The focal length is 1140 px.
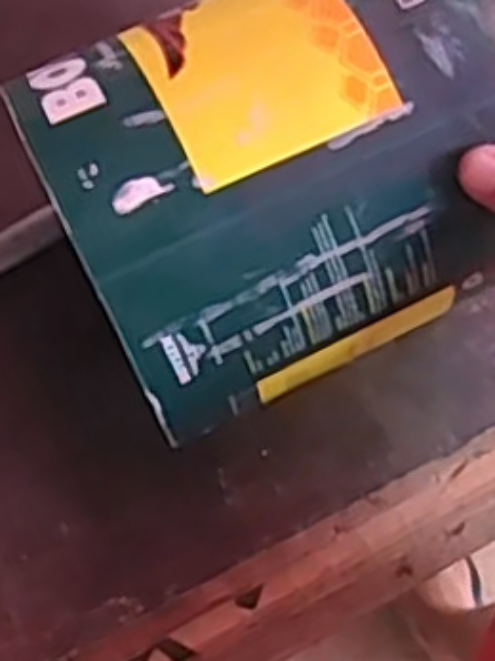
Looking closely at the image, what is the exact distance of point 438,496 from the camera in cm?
56.7

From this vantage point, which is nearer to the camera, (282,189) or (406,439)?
(282,189)

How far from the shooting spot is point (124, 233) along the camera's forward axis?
0.41 m

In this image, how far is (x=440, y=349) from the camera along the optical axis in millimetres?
562

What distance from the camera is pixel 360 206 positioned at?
1.392 feet

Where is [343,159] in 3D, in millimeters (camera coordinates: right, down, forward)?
(36, -63, 420)

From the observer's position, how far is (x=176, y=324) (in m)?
0.42

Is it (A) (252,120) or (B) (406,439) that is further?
(B) (406,439)

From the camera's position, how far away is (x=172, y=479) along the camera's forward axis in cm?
54.5

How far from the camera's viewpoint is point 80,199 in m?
0.41

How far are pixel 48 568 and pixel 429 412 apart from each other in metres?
0.20

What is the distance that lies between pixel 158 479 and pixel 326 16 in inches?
9.18

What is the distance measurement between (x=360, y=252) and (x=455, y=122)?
0.06 m

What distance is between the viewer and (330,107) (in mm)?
418

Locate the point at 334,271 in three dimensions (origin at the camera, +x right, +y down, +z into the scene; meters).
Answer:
(0.033, -0.022, 0.430)

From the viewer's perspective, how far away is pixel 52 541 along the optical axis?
53.4cm

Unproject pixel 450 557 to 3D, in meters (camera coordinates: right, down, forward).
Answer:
(0.106, 0.119, 0.593)

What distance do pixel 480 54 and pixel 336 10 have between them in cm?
5.7

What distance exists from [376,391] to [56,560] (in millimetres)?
173

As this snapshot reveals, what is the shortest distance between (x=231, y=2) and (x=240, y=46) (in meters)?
0.03
